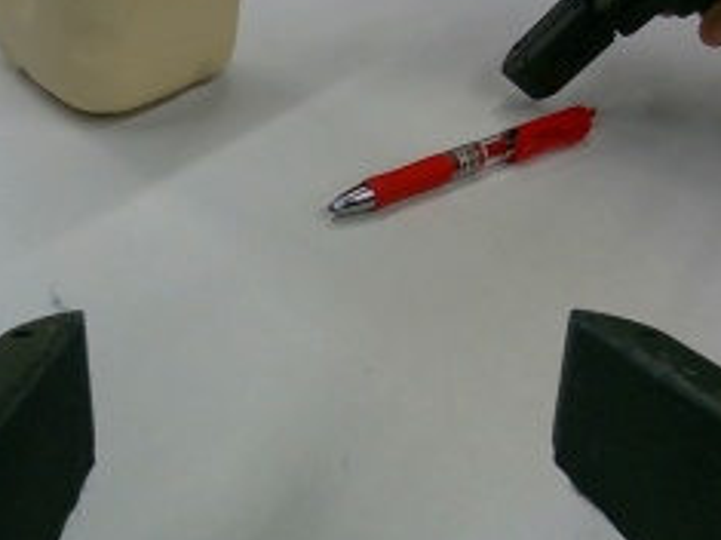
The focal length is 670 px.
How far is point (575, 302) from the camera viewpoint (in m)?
0.238

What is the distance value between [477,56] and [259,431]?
251mm

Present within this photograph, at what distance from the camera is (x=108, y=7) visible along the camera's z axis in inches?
8.65

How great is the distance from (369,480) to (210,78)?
0.644 feet

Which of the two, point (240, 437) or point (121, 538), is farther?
point (240, 437)

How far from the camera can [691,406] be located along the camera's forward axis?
3.14 inches

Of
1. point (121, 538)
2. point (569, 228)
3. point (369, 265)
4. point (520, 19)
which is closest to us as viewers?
point (121, 538)

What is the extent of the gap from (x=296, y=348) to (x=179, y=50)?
5.20 inches

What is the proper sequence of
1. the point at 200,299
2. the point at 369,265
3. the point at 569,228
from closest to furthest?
the point at 200,299 → the point at 369,265 → the point at 569,228

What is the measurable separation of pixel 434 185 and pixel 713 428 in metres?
0.191

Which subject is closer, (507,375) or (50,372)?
(50,372)

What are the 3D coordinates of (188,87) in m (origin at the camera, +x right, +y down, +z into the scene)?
(-0.074, -0.079, 0.284)

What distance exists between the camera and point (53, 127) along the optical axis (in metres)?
0.247

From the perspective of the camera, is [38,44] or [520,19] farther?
[520,19]

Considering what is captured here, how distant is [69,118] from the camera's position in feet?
0.829

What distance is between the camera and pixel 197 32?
25.8 centimetres

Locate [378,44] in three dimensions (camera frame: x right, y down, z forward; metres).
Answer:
(0.008, -0.113, 0.345)

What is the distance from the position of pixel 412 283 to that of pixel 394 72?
141 millimetres

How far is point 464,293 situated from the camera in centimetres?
23.0

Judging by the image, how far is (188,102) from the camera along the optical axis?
0.276 meters

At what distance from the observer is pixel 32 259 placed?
0.653 ft

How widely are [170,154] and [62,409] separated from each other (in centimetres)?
18.2

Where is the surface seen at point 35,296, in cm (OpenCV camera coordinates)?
(-9.8, 0.8, 18.9)
